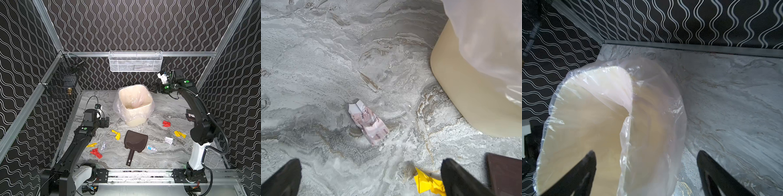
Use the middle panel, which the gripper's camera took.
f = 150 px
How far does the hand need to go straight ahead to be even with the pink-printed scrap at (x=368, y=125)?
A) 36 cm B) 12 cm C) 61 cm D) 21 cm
B
